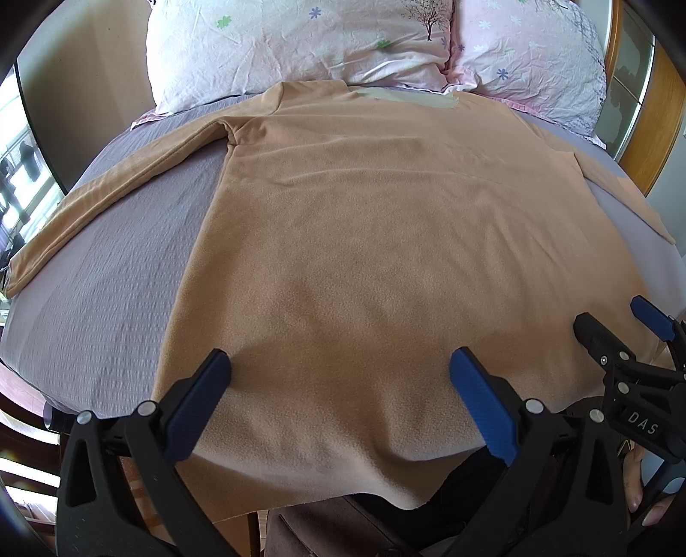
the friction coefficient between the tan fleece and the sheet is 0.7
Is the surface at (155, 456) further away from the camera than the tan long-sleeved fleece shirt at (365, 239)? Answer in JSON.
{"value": false}
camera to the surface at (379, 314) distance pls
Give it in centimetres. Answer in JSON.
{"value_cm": 12.6}
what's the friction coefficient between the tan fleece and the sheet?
the friction coefficient is 0.7.
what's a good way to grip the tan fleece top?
pinch the fabric gently, don't yank it
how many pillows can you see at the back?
there are two pillows at the back.
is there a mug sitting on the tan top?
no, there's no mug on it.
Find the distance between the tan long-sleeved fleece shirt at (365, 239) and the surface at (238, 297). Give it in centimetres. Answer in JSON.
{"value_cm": 7.8}
